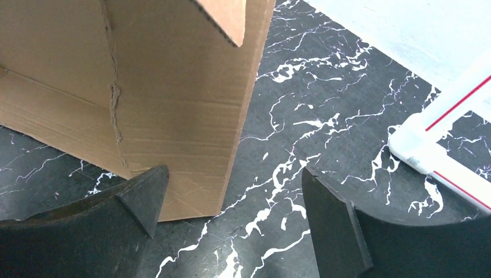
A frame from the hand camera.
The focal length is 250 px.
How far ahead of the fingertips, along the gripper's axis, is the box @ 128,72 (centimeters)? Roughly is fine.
1 cm

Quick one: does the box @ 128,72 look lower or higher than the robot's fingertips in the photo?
Higher

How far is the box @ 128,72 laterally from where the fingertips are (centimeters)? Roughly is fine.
Left: 4 cm

